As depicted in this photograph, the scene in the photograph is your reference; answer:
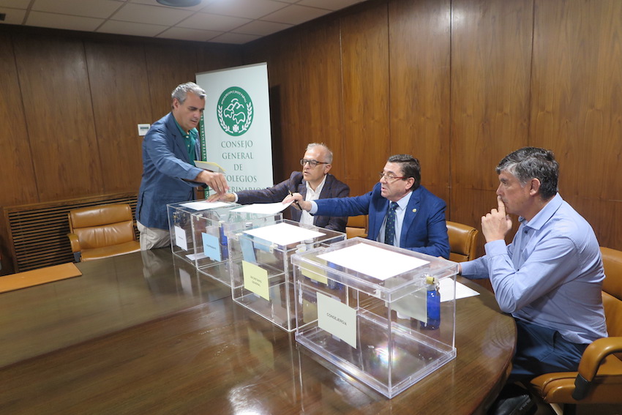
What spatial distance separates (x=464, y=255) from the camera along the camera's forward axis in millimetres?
2240

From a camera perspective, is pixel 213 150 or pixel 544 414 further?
pixel 213 150

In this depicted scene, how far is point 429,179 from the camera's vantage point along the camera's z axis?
344cm

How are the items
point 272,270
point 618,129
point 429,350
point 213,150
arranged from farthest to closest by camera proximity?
point 213,150
point 618,129
point 272,270
point 429,350

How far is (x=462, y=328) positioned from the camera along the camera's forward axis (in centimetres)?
123

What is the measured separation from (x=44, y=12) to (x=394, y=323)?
4059 millimetres

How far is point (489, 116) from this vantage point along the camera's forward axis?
2.96 m

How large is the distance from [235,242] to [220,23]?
11.2 feet

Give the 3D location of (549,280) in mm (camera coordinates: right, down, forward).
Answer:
(819, 251, 1374)

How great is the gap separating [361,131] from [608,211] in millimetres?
2133

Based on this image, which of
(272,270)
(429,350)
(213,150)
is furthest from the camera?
(213,150)

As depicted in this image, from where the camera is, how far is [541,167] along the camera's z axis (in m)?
1.51

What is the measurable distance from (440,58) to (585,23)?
1.01 m

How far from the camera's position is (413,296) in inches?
40.7

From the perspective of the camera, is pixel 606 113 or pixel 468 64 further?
pixel 468 64

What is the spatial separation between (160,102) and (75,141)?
1036mm

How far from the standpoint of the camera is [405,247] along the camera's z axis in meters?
2.22

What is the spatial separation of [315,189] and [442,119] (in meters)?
1.27

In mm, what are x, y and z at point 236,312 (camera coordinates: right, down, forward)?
(-256, 363, 1382)

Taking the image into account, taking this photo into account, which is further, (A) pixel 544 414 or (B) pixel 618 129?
(B) pixel 618 129

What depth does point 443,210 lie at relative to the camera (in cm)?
219

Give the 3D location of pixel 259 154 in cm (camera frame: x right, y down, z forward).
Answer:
(-60, -61, 464)

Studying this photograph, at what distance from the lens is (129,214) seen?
4129mm
